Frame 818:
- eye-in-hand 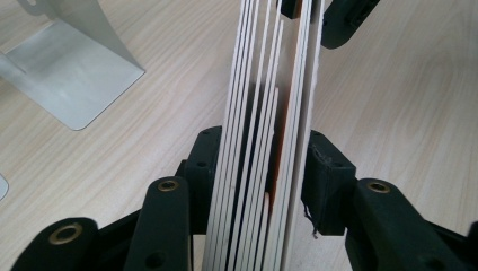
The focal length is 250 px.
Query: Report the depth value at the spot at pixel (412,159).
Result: 0.205 m
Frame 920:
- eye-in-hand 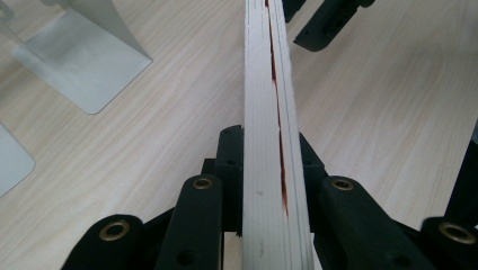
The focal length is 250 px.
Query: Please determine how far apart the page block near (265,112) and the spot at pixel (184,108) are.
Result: 0.164 m
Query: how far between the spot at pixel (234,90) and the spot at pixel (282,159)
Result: 0.178 m
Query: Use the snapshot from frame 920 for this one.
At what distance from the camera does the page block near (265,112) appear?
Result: 0.088 m
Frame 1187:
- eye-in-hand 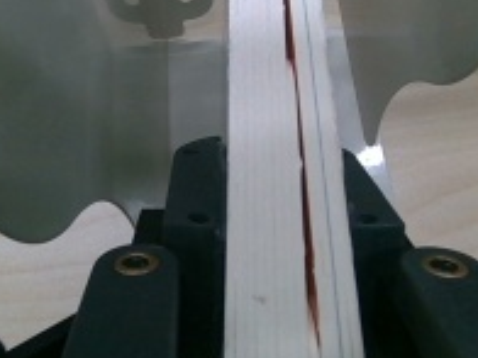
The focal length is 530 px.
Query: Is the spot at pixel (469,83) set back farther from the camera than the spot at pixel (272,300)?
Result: yes
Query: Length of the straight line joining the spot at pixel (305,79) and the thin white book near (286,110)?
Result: 0.008 m
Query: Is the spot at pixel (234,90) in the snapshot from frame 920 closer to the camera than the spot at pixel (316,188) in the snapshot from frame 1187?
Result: no
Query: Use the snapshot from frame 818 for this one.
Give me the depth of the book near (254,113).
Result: 0.083 m
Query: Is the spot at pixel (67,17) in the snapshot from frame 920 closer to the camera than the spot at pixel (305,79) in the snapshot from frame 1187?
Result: no
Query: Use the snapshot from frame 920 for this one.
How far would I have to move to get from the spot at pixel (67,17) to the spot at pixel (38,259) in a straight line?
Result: 0.259 m
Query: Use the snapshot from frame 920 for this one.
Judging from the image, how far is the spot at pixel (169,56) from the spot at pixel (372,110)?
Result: 0.216 m
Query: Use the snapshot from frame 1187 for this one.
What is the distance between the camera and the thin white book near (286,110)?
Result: 0.088 m
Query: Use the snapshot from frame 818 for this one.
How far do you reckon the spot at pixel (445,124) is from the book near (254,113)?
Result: 0.228 m
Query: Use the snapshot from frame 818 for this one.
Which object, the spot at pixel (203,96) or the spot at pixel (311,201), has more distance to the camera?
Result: the spot at pixel (203,96)
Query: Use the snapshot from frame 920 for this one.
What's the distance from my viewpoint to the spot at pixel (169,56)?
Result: 0.263 m
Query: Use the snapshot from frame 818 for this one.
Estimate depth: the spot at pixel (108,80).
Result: 0.237 m
